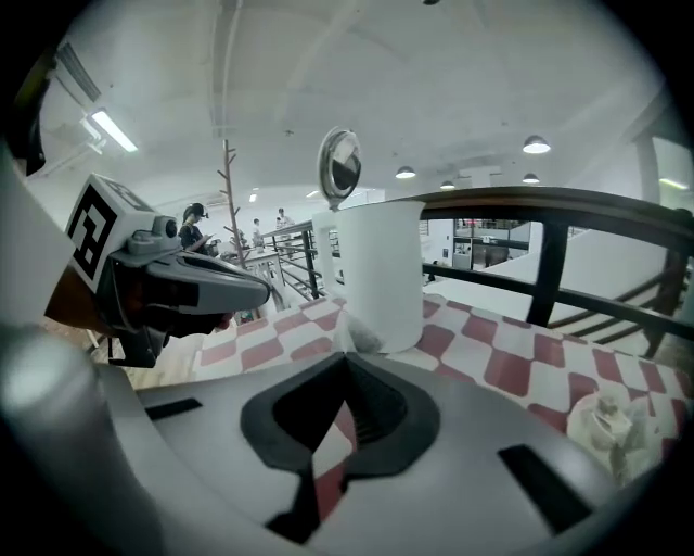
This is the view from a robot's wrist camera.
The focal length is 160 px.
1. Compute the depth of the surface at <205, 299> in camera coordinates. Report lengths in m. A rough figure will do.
0.10
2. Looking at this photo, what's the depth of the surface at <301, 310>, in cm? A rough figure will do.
45
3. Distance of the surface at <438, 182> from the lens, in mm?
5286
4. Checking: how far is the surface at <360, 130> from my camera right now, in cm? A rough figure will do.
327
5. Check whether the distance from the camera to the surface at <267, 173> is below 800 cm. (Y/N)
Y
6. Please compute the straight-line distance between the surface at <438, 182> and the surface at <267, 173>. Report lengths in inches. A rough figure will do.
231
